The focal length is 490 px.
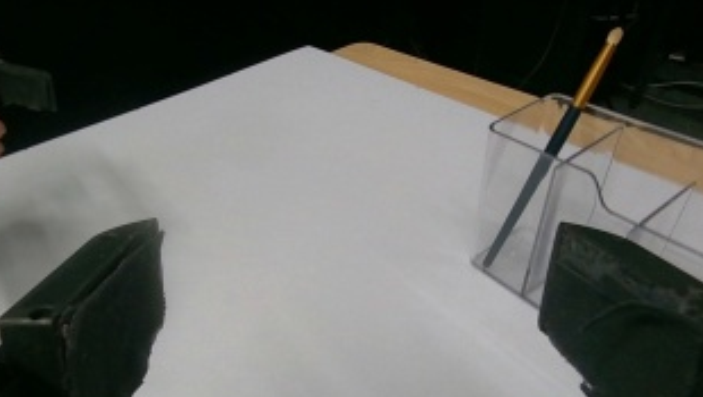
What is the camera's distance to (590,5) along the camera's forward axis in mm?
1480

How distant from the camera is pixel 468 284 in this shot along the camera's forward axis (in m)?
0.32

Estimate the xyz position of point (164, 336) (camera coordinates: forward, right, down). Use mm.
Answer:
(291, -116, 86)

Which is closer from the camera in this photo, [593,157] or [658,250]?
[658,250]

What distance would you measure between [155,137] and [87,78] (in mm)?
673

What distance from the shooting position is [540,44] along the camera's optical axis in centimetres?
159.0

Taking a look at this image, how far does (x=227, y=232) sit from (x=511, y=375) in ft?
0.72

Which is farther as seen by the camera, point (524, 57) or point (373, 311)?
point (524, 57)

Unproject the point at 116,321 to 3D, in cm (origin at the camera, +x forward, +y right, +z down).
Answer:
(6.9, -3.5, 1.8)

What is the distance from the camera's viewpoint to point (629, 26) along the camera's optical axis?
1.66 metres

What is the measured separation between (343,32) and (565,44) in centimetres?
65.8

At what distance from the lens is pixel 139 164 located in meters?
0.45

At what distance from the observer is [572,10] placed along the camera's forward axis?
1.49m

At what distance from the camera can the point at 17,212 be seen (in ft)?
1.31

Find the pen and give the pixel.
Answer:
(552, 146)

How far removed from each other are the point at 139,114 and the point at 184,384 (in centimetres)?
36.7

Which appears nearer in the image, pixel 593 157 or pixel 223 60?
pixel 593 157

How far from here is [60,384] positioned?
0.06m
